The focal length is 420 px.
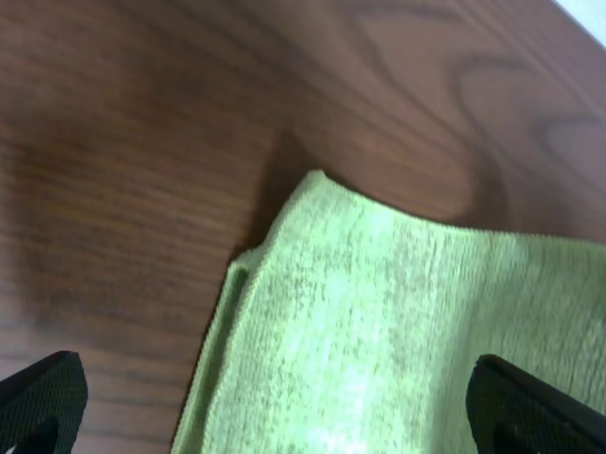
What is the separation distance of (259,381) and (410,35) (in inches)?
8.32

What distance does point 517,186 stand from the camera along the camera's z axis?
0.32 m

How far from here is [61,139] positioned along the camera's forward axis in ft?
0.49

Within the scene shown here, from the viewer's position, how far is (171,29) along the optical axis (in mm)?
171

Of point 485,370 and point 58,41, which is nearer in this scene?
point 485,370

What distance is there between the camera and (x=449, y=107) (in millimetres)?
273

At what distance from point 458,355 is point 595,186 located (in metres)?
0.24

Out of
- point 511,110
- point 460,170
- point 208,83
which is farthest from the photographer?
point 511,110

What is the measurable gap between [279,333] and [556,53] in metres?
0.32

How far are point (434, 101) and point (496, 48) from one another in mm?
79

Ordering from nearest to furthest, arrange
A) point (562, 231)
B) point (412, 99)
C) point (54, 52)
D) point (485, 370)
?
point (485, 370)
point (54, 52)
point (412, 99)
point (562, 231)

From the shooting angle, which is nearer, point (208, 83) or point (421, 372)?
point (208, 83)

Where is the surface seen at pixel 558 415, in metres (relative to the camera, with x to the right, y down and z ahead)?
(0.040, 0.030, 0.068)

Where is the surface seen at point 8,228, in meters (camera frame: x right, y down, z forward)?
(-0.104, 0.001, 0.140)

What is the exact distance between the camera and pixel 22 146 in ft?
0.46

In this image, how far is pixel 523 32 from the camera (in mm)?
320

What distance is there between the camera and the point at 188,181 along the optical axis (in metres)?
0.18

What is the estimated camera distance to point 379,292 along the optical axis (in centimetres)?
24.1

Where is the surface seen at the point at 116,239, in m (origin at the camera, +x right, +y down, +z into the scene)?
(-0.074, 0.005, 0.161)

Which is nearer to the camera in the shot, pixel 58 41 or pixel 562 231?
pixel 58 41

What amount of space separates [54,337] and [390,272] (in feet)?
0.57

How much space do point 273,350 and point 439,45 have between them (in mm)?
210

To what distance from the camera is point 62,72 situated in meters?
0.15
